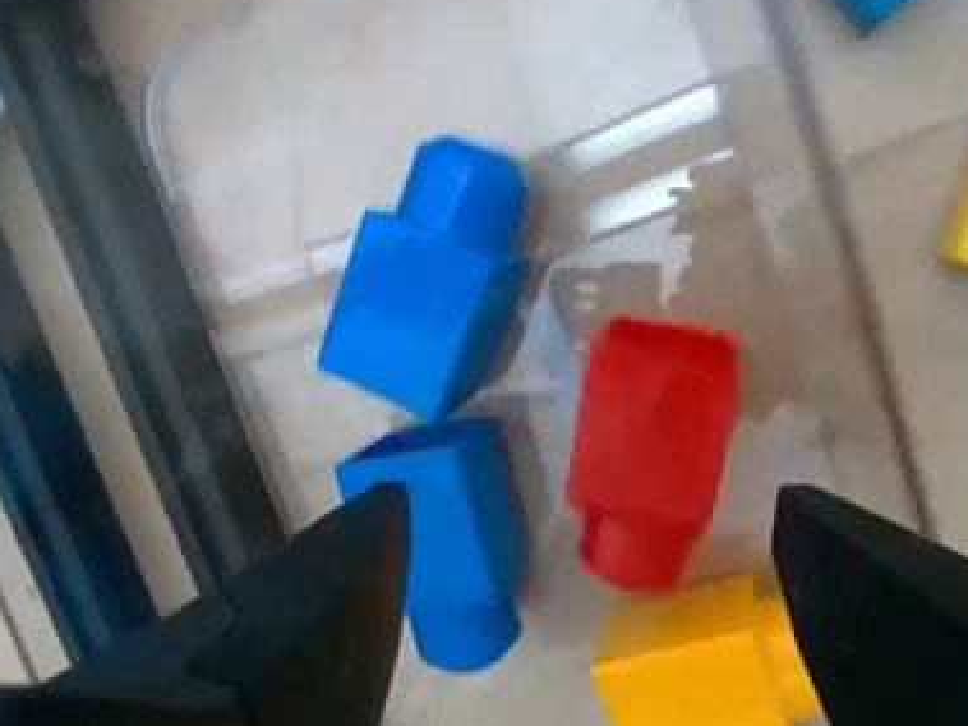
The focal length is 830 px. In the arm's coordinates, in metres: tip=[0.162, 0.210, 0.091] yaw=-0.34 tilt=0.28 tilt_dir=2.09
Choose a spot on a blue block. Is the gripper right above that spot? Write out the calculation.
Blue block: at (443, 458)
Where the gripper would land: (633, 431)
Error right in the picture: about -0.043 m
Error up in the picture: about -0.010 m
Picture right, in the arm's axes = (cos(yaw), sin(yaw)) = (cos(-0.34), sin(-0.34)) = (0.943, -0.333)
Picture up, in the arm's axes = (-sin(yaw), cos(yaw)) = (0.333, 0.943)
Move = error right * picture right + error up * picture up = -0.043 * (0.943, -0.333) + (-0.010) * (0.333, 0.943) = (-0.044, 0.005) m
Goal = tip + move = (0.162, 0.210) + (-0.044, 0.005) = (0.118, 0.215) m
Length of the move = sqrt((-0.044)^2 + 0.005^2) = 0.044 m
Lined up (within 0.02 m)? 0.044 >= 0.02, so no
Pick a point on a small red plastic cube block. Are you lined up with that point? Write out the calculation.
Small red plastic cube block: at (665, 366)
Where the gripper would land: (633, 431)
Error right in the picture: about 0.006 m
Error up in the picture: about 0.014 m
Picture right, in the arm's axes = (cos(yaw), sin(yaw)) = (cos(-0.34), sin(-0.34)) = (0.943, -0.333)
Picture up, in the arm's axes = (-sin(yaw), cos(yaw)) = (0.333, 0.943)
Move = error right * picture right + error up * picture up = 0.006 * (0.943, -0.333) + 0.014 * (0.333, 0.943) = (0.010, 0.011) m
Goal = tip + move = (0.162, 0.210) + (0.010, 0.011) = (0.172, 0.221) m
Length of the move = sqrt(0.010^2 + 0.011^2) = 0.015 m
Lined up (within 0.02 m)? 0.015 < 0.02, so yes
